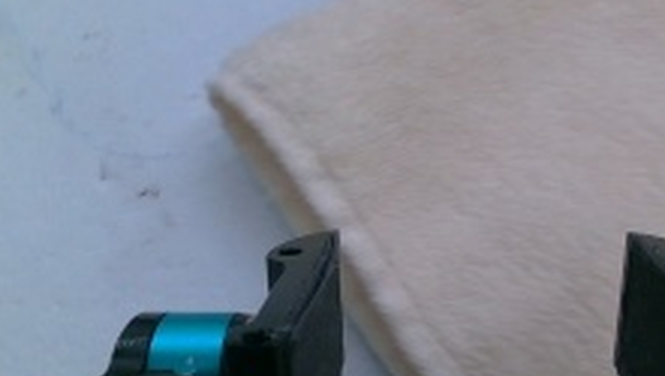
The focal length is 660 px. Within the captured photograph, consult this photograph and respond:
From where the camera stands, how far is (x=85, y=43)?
0.676ft

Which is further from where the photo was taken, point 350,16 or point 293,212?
point 350,16

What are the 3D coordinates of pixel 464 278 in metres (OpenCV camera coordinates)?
(0.029, 0.020, 0.141)

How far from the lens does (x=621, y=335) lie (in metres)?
0.099

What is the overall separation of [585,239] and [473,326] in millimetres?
34

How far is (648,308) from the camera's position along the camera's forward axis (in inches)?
3.44

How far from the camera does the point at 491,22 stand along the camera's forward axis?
19.0cm

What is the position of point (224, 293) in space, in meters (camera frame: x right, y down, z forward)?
(-0.023, 0.024, 0.148)

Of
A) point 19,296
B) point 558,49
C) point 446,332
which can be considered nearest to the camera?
point 446,332

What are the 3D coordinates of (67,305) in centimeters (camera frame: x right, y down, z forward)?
(-5.8, 2.7, 15.2)

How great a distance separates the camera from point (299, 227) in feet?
0.510

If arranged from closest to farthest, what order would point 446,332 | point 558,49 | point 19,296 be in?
point 446,332, point 19,296, point 558,49

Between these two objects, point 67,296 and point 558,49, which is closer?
point 67,296

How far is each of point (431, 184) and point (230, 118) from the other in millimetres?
57

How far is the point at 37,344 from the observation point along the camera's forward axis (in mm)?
146

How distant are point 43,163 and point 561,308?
0.438 ft

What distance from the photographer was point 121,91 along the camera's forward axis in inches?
7.53

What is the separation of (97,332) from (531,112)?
0.116 metres

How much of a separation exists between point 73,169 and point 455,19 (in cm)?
11.1

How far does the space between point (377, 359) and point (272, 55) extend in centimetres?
9.5

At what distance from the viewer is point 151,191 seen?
0.168m

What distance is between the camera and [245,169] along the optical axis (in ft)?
0.553

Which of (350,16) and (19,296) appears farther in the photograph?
(350,16)
